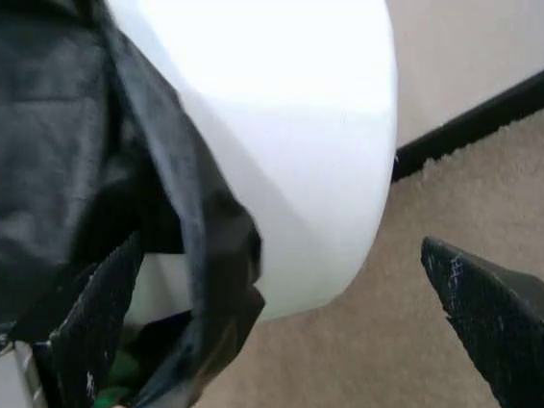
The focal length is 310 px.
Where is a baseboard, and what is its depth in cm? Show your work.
Pixel: (532, 95)
Edges: (468, 112), (481, 137)
Size in pixels = √((481 - 468)² + (137 - 112)²) = 28 px
Real size ≈ 4.7 cm
Depth = focal length × real size / size in pixels = 310 × 4.7 / 28 = 52.0 cm
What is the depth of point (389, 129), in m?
0.153
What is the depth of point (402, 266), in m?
0.517
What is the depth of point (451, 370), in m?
0.414
